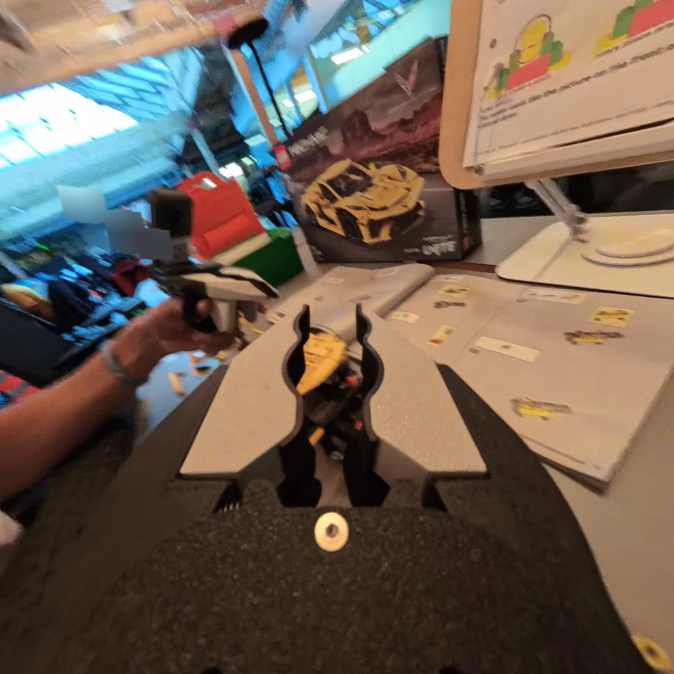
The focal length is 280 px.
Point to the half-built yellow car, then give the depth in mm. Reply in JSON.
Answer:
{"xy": [321, 359], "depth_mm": 255}

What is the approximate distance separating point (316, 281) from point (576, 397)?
0.482 m

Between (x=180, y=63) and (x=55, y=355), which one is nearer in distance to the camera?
(x=55, y=355)

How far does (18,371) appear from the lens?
0.883 metres

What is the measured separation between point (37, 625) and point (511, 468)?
340 millimetres

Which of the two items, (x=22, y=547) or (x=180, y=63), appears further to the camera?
(x=180, y=63)

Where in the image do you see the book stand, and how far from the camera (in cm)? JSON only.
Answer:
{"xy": [547, 91], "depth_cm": 24.1}

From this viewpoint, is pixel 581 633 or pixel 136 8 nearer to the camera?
pixel 581 633

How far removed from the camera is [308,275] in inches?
26.26

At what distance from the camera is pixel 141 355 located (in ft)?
1.134

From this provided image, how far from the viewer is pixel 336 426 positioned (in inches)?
8.98

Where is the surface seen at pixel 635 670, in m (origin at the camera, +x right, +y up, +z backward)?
(0.041, -0.046, -0.039)

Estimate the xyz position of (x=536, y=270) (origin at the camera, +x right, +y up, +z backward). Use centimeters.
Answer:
(24.1, 8.1, -34.2)

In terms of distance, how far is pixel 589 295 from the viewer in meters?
0.278

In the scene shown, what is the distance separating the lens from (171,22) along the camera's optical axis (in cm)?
389.2

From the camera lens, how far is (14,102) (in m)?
3.913

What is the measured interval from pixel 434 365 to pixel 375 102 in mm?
447

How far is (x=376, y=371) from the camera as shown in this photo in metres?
0.095

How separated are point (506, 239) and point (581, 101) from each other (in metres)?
0.227
